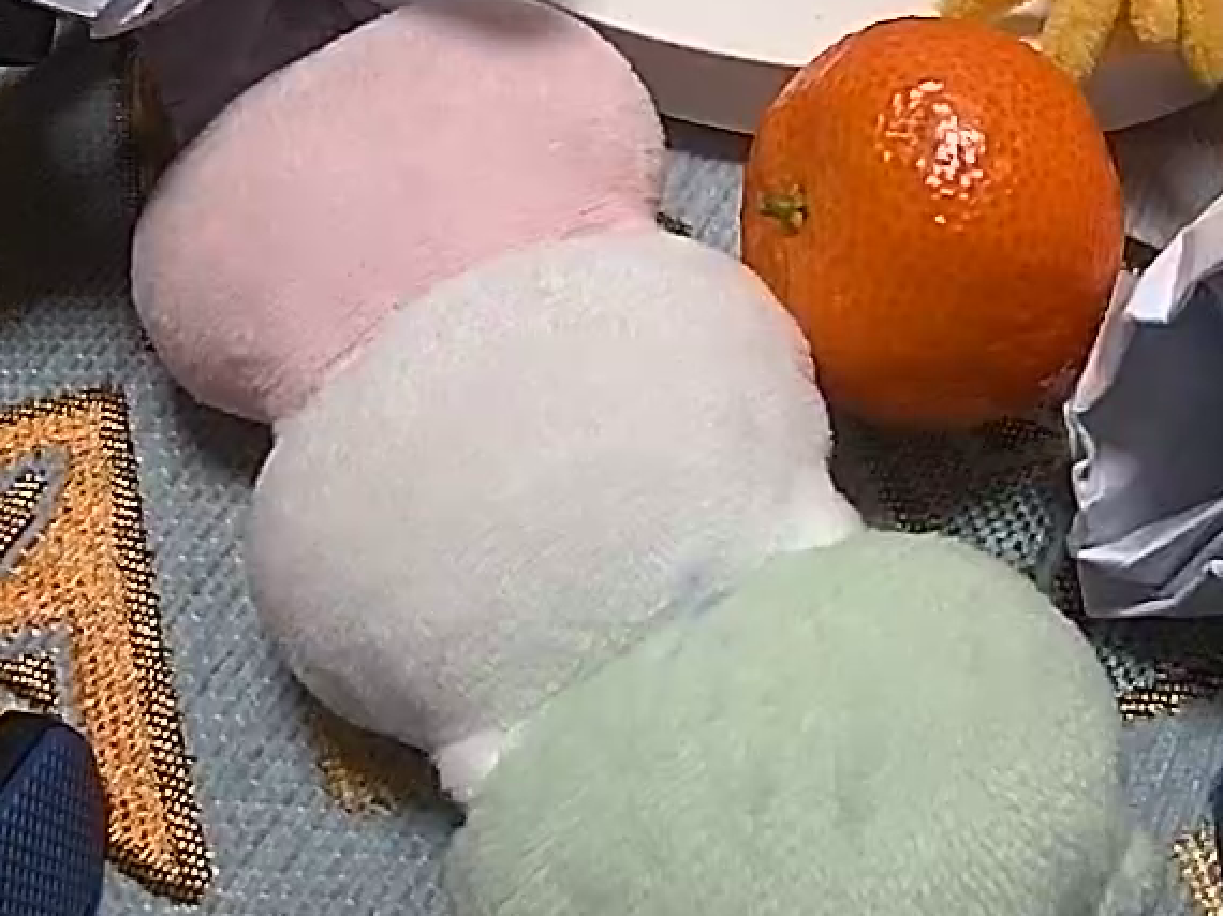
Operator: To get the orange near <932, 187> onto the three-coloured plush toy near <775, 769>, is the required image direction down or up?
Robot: down
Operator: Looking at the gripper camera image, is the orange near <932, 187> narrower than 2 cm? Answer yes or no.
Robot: no
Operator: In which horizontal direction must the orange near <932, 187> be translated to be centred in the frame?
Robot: left
